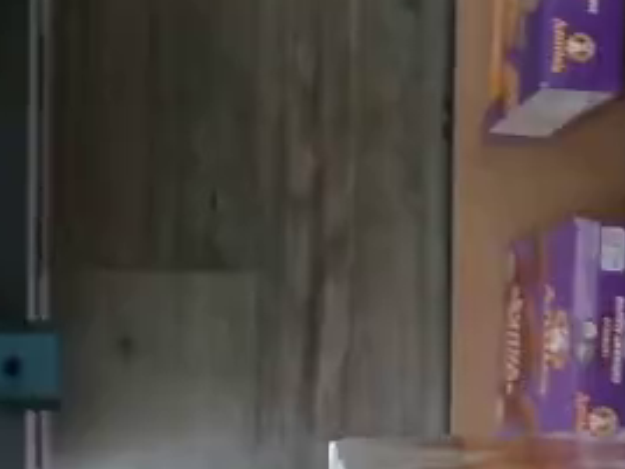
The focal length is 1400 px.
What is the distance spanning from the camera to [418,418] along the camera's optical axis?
3.406 ft

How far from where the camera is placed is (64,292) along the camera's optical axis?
103.0 cm

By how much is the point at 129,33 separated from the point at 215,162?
0.370 feet

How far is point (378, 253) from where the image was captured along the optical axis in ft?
3.431

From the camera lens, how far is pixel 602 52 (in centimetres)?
78.8

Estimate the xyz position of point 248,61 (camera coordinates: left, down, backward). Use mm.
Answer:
(47, -128, -1051)

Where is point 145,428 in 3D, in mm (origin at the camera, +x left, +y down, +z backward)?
(120, 139, -1025)

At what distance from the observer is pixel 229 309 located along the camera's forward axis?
103.6 cm

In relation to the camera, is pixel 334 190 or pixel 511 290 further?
pixel 334 190

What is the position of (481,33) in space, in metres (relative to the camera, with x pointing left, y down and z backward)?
(-0.120, -0.142, -0.990)

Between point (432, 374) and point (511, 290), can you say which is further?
point (432, 374)

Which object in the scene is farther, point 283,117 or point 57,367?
point 283,117

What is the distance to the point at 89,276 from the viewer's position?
3.386 ft

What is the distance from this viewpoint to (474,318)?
0.973 meters

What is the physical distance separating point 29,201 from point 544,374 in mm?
323

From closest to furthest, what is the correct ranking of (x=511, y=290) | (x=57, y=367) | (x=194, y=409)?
(x=57, y=367)
(x=511, y=290)
(x=194, y=409)

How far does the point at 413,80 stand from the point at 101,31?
23.3 centimetres

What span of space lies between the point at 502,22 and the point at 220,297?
0.963ft

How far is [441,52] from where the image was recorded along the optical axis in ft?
3.476

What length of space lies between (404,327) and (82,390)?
9.33 inches

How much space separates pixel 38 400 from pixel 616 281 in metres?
0.318

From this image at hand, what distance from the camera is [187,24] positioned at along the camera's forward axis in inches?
41.37

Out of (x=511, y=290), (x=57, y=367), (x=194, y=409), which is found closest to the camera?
(x=57, y=367)
